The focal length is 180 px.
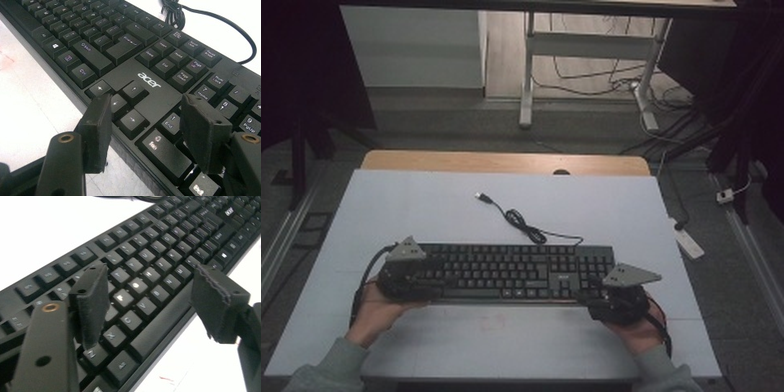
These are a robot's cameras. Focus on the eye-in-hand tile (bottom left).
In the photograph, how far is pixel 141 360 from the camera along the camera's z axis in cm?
13.5

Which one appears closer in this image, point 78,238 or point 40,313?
point 40,313

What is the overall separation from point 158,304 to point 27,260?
142mm

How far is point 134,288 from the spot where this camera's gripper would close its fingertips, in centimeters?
5.3

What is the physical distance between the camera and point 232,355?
0.161 metres

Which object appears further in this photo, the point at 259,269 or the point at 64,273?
the point at 259,269

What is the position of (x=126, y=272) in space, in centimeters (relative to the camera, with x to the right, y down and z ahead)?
(-0.3, -2.1, 17.4)

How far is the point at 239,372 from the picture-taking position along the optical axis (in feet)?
0.503

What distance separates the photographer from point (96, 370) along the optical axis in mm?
127

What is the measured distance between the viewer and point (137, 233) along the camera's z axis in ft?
0.654

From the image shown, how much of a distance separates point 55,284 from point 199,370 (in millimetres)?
146

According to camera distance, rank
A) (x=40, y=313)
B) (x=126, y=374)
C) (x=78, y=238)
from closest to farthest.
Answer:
(x=40, y=313)
(x=126, y=374)
(x=78, y=238)

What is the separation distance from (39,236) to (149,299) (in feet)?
0.484

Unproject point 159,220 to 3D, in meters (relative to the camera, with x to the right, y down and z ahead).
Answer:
(0.036, -0.090, 0.215)

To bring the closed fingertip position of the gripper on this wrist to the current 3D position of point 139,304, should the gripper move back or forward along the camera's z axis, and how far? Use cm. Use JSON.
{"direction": "forward", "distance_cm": 4.6}

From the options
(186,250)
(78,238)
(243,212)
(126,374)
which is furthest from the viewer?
(243,212)

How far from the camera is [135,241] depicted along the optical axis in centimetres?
18.9

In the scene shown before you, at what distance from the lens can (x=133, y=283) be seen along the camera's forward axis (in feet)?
0.533

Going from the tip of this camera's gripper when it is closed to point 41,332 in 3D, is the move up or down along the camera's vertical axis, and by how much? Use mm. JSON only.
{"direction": "down", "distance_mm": 19}

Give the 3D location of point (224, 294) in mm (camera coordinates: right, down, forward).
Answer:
(44, 0, 80)

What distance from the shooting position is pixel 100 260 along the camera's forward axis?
171 mm

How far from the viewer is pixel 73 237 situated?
212mm

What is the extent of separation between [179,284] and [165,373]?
81 mm

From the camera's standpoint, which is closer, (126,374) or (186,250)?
(126,374)

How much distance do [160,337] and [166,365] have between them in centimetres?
2.7

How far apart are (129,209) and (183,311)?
0.172 metres

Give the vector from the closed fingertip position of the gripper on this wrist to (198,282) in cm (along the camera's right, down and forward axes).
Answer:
(3.1, -0.2, -0.4)
